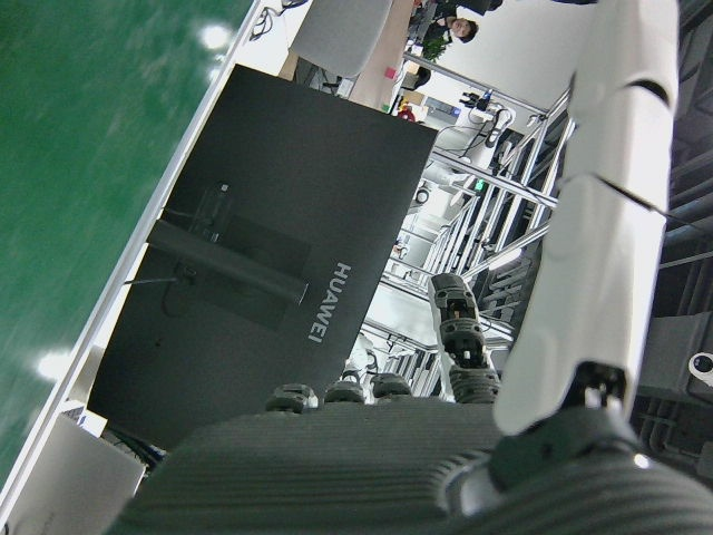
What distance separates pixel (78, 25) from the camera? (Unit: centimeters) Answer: around 16.2 cm
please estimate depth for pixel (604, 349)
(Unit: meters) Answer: around 0.082 m
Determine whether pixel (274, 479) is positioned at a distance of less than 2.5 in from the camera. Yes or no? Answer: no
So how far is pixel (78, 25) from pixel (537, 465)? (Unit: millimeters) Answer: around 179 mm
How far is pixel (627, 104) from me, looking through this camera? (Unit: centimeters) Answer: around 9.9 cm
